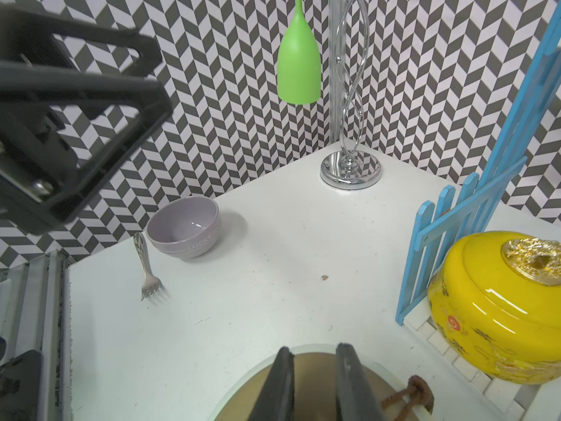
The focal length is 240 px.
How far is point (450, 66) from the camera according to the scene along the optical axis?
41.6cm

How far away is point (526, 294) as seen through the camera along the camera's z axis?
0.590 feet

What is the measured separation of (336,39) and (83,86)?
0.643 metres

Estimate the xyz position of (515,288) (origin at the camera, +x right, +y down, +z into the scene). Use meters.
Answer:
(0.204, 0.062, 0.185)

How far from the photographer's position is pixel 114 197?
1.605 feet

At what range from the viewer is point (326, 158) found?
570 mm

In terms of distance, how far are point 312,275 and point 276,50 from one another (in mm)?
482

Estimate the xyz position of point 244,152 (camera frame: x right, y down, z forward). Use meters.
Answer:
(-0.088, -0.136, 0.615)

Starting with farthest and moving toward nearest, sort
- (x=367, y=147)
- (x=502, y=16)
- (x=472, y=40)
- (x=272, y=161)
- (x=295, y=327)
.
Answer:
(x=272, y=161) → (x=367, y=147) → (x=472, y=40) → (x=502, y=16) → (x=295, y=327)

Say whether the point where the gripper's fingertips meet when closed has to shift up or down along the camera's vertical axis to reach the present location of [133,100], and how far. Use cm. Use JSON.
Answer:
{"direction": "up", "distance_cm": 10.6}

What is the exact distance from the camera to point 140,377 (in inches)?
11.33

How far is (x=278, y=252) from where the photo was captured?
0.403m

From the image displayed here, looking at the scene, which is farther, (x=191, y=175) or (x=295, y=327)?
(x=191, y=175)

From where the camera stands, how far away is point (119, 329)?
13.27 inches

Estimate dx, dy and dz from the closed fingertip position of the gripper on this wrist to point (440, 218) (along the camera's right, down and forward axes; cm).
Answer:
(14.8, -4.7, 13.1)

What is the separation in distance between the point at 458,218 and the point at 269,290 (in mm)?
257

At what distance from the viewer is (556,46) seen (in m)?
0.163

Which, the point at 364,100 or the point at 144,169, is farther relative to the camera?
the point at 364,100

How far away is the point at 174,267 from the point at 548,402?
1.609 feet

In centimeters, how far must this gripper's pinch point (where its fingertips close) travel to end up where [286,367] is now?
2.8

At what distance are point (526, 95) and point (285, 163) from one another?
0.553 m

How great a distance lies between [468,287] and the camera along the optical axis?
0.675ft

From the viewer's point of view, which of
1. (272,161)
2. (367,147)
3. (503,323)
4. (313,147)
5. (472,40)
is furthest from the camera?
(313,147)

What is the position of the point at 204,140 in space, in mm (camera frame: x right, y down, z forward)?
(-164, -143, 544)

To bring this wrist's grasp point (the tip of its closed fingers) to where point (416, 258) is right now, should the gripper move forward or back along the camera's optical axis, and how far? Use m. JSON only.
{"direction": "forward", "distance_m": 0.143}

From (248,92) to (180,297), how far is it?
1.415 feet
